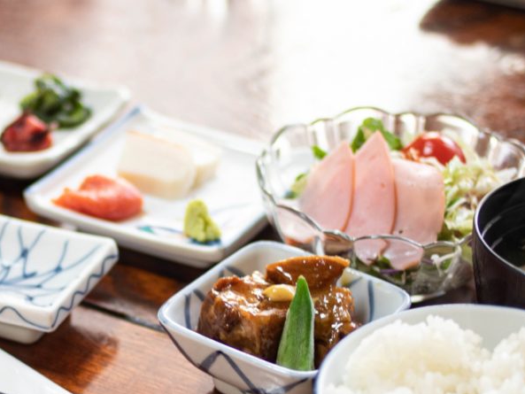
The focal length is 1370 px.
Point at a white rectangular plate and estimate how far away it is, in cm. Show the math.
Location: (158, 211)
Edges: (33, 184), (261, 204)
Apparent size = √((261 - 33)² + (204 - 184)²) = 229 px
Actual size ≈ 11.6 cm
Distance = focal length · actual size / apparent size = 1370 · 11.6 / 229 = 69.4 cm
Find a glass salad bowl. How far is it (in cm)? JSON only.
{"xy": [458, 191], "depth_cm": 63.2}
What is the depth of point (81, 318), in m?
0.619
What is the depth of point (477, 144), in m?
0.677
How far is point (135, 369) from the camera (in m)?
0.586
